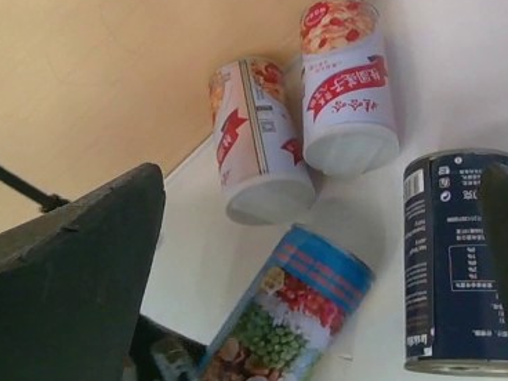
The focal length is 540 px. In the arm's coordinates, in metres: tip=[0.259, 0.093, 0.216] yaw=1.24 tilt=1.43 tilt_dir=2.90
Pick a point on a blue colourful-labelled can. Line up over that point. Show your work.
Blue colourful-labelled can: pixel (258, 362)
Where the gripper would land: (476, 274)
Error right in the image ≈ -0.124 m
Error up in the image ≈ -0.034 m
Image right, in the arm's axes = (cos(yaw), sin(yaw)) = (cos(1.24), sin(1.24)) = (0.325, 0.946)
Image up, in the arm's axes = (-sin(yaw), cos(yaw)) = (-0.946, 0.325)
Move = error right · image right + error up · image up = -0.124 · (0.325, 0.946) + (-0.034) · (-0.946, 0.325) = (-0.008, -0.128) m
New position = tip + move = (0.259, 0.093) + (-0.008, -0.128) = (0.251, -0.035) m
Length of the move = √((-0.008)² + (-0.128)²) = 0.128 m
Already lined up (within 0.02 m)? 0.128 ≥ 0.02, so no
